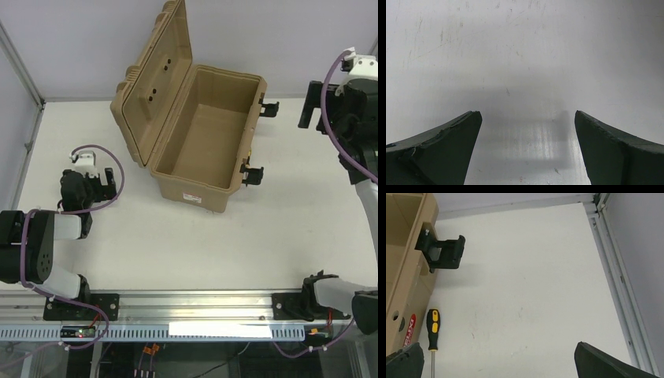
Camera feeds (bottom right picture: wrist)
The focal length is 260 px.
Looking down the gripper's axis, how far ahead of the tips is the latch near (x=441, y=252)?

10.6 inches.

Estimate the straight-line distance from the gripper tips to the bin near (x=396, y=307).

9.8 inches.

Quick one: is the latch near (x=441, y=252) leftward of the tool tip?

Yes.

